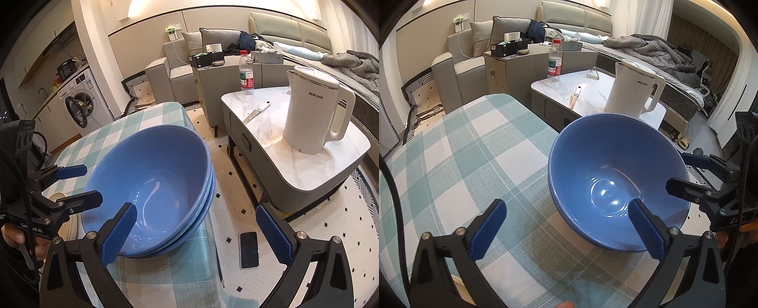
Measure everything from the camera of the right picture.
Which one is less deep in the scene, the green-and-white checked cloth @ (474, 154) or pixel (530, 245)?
pixel (530, 245)

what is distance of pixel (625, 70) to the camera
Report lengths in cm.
38 cm

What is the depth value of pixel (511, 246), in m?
0.16 m

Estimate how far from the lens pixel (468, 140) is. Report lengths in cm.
26 cm

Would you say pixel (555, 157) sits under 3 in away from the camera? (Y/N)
N

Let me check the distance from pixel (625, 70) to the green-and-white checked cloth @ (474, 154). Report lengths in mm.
479 mm

